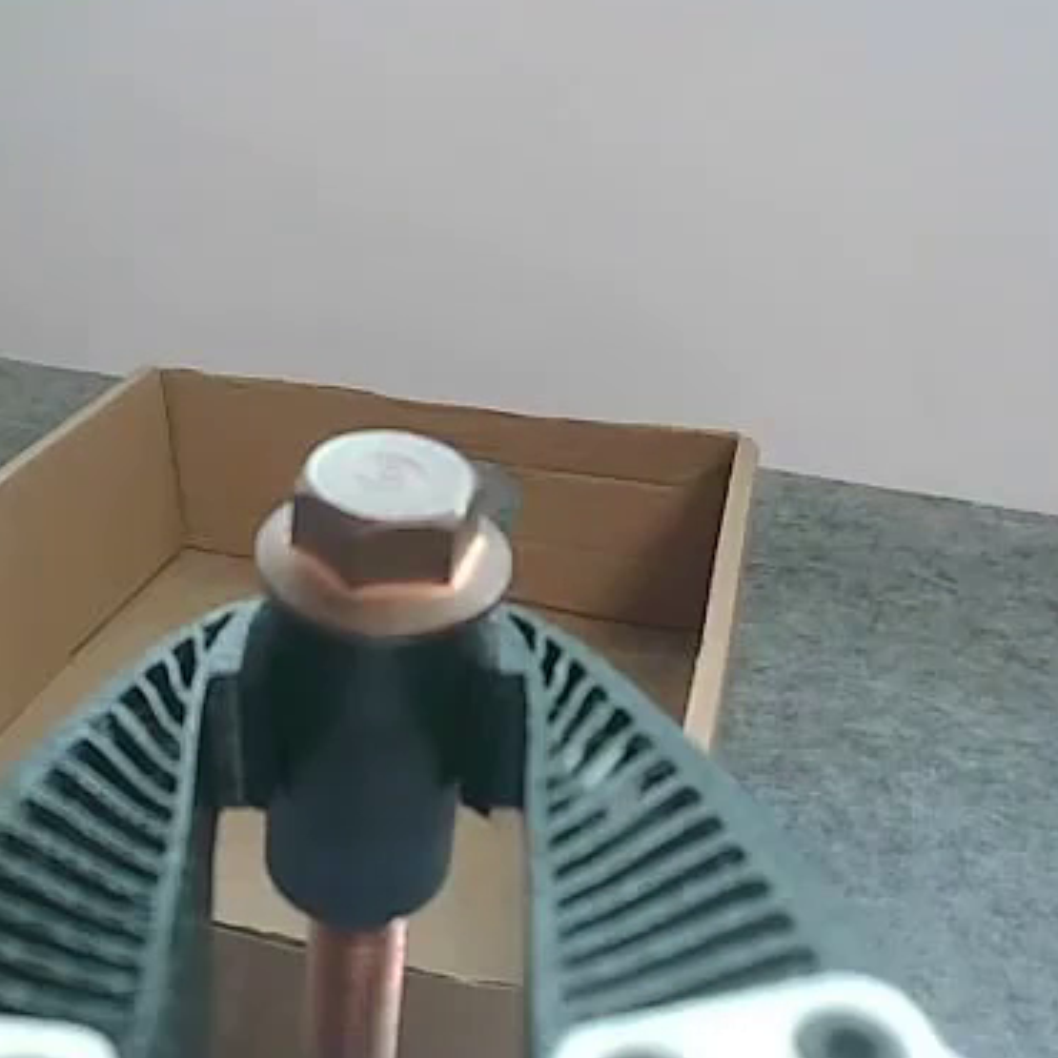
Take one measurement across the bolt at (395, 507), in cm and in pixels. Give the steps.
Real size ≈ 1.6 cm
Endpoints: (293, 507), (481, 507)
Size in pixels = 481 − 293 = 188 px
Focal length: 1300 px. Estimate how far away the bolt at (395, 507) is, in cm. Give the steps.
Depth = focal length × real size ÷ size in pixels = 1300 × 1.6 ÷ 188 = 11.1 cm
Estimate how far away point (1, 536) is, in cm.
32.6
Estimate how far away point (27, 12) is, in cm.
49.0
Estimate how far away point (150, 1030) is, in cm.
7.6
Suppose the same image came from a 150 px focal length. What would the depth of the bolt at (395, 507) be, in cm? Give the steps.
Depth = focal length × real size ÷ size in pixels = 150 × 1.6 ÷ 188 = 1.3 cm
